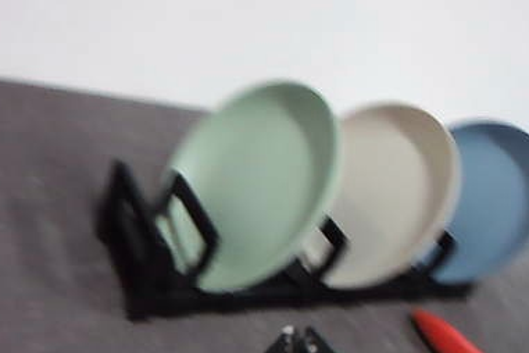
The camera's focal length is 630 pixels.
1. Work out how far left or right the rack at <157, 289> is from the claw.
Left 0.11 m
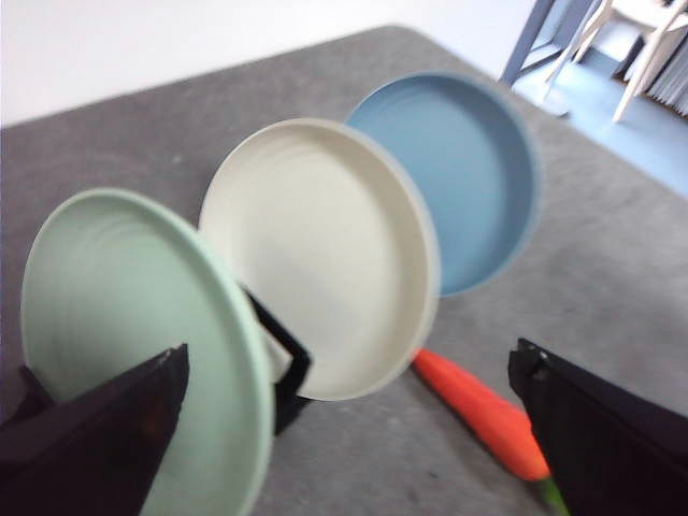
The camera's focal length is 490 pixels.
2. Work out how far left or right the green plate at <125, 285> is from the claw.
Left 0.13 m
